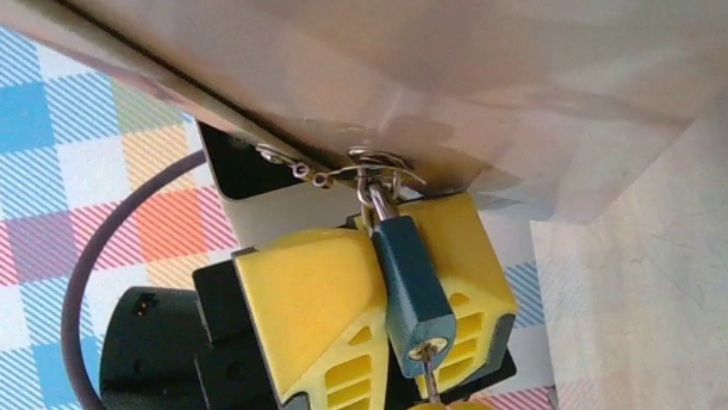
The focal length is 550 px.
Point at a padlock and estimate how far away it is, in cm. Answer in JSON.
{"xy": [422, 323], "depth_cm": 9.8}
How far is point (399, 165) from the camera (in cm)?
11.8
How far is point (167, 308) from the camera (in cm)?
23.3
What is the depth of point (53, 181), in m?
0.735
